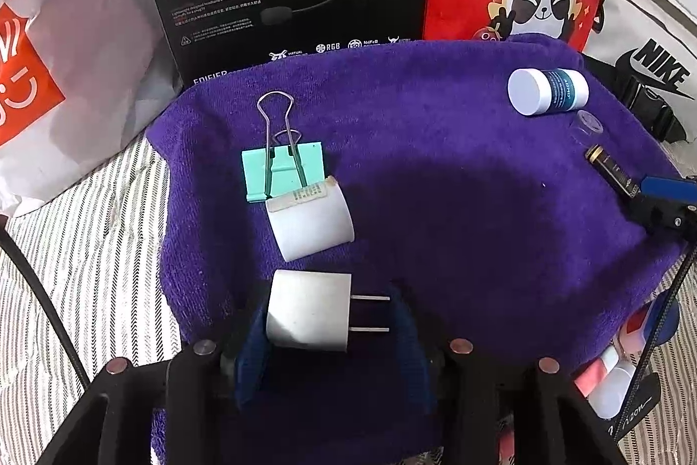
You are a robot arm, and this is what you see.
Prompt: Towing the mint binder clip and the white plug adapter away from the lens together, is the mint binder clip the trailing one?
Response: no

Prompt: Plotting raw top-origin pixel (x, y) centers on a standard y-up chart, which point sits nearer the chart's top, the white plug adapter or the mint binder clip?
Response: the white plug adapter

